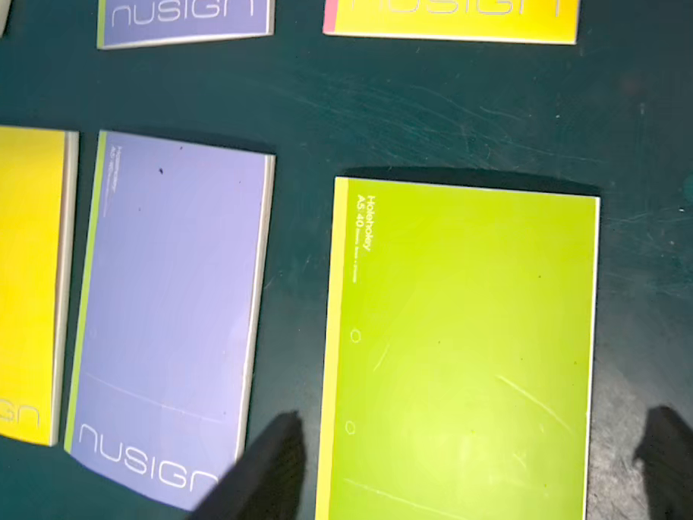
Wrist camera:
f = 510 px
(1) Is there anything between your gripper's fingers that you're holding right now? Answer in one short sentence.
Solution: No, my gripper is open and doesn't appear to be holding anything.
(2) I want to know how far the surface at (x=296, y=21) is from the camera.
Solution: 31.3 centimetres
(3) What's farther from the viewpoint: the surface at (x=151, y=61) or the surface at (x=494, y=252)?
Solution: the surface at (x=151, y=61)
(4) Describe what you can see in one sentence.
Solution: Several yellow, purple and green notebooks lie spread out on a dark green surface, with two dark gripper fingers showing at the bottom of the view.
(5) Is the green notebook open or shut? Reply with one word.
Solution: Shut
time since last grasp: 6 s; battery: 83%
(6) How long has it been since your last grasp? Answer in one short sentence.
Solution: It has been 6 seconds since my last grasp.
